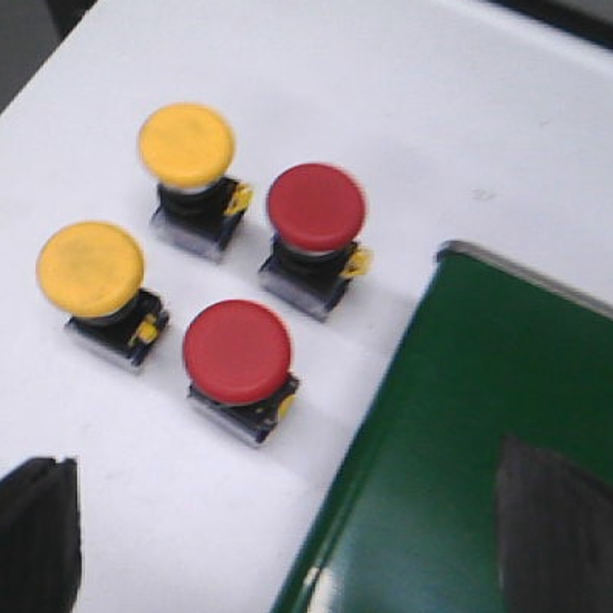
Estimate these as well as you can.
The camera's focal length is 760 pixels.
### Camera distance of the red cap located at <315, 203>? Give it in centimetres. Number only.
28.8

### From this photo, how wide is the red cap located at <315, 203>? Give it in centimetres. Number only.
3.7

